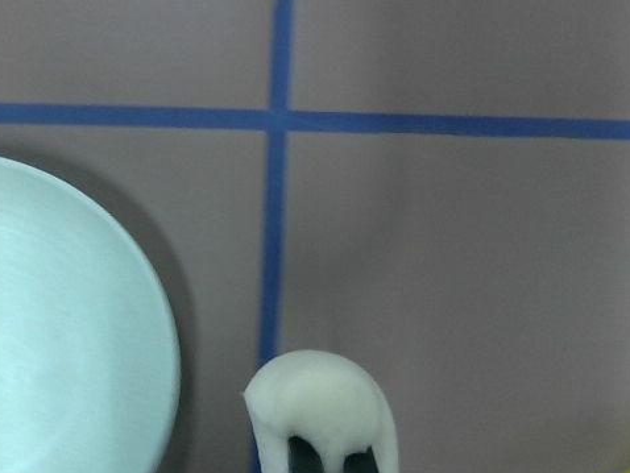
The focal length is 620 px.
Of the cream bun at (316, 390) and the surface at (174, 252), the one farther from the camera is the surface at (174, 252).
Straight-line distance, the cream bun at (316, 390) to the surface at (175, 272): 6.0 in.
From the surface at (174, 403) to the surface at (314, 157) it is 5.4 in.
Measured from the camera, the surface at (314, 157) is 11.8 in away.
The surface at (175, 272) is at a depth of 11.6 in.
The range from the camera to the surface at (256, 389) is 6.8 in.
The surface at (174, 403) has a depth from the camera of 11.7 in.
